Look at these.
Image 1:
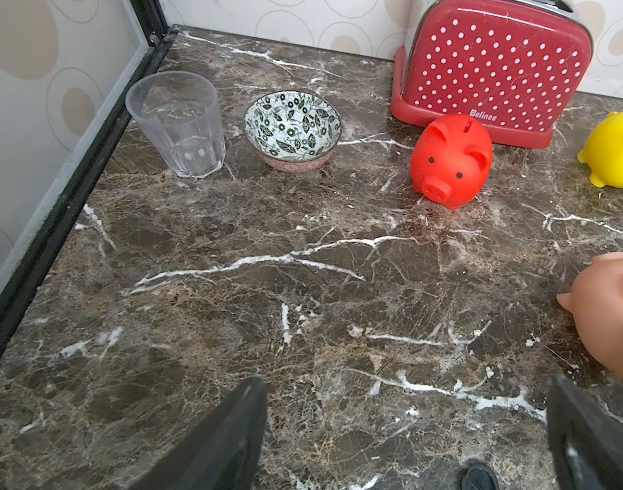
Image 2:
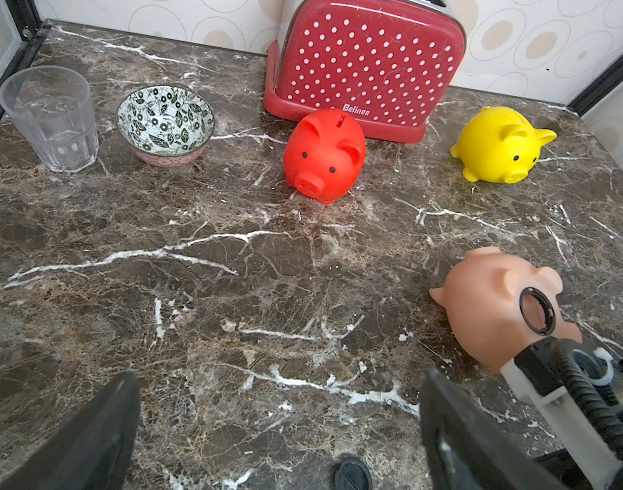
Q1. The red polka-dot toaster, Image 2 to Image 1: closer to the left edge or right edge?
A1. right edge

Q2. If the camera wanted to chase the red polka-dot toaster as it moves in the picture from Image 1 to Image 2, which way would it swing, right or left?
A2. left

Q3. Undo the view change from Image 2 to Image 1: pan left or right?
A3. right

